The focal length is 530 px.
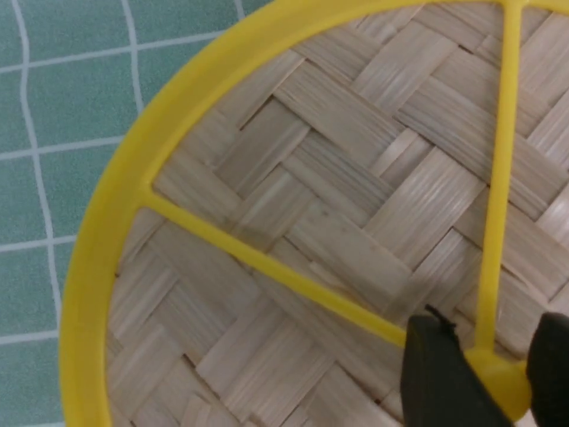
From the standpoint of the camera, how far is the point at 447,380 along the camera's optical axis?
91 millimetres

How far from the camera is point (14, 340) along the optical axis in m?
0.238

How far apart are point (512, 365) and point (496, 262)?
0.087ft

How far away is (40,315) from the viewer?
0.237m

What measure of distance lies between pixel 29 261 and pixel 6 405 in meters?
0.065

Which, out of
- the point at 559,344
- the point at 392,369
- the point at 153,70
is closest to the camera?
the point at 559,344

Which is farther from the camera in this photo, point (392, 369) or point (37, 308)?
point (37, 308)

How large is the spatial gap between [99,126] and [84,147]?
12mm

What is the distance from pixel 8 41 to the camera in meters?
0.242

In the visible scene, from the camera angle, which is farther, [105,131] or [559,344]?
[105,131]

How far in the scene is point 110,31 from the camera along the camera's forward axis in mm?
238

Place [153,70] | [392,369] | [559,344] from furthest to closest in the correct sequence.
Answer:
[153,70] → [392,369] → [559,344]

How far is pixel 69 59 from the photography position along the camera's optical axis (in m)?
0.239

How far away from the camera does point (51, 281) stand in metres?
0.236

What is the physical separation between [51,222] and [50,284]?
28 mm

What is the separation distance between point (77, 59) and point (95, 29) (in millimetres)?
15

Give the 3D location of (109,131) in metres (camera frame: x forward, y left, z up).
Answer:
(0.237, 0.077, 0.036)

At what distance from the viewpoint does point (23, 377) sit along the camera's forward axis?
23.7cm

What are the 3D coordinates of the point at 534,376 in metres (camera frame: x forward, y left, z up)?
(0.109, -0.051, -0.033)

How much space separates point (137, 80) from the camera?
0.237 metres

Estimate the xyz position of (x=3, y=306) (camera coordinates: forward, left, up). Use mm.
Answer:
(239, 126, -42)

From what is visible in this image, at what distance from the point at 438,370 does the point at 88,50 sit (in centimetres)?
21.0

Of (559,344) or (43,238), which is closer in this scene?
(559,344)
